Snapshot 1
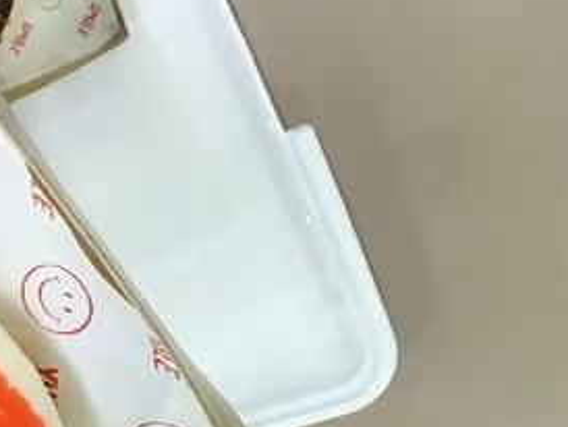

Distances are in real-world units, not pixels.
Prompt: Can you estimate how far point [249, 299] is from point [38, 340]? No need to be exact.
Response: approx 30 cm

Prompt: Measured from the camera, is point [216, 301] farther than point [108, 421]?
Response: yes

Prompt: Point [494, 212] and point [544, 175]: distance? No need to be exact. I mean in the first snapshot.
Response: Estimated: 4 cm.

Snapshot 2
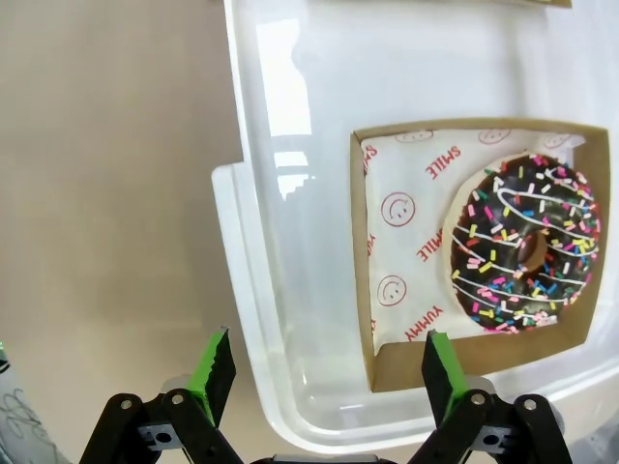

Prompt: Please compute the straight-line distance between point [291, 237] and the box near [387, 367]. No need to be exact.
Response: It comes to 9 cm.

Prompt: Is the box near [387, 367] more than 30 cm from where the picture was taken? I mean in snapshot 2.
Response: no

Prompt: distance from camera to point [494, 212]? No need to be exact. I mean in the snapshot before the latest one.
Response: Maybe 44 cm.

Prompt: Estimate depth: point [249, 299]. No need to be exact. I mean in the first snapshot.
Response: The depth is 45 cm.

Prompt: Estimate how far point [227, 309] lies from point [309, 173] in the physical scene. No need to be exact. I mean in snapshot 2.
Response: Best guess: 9 cm.

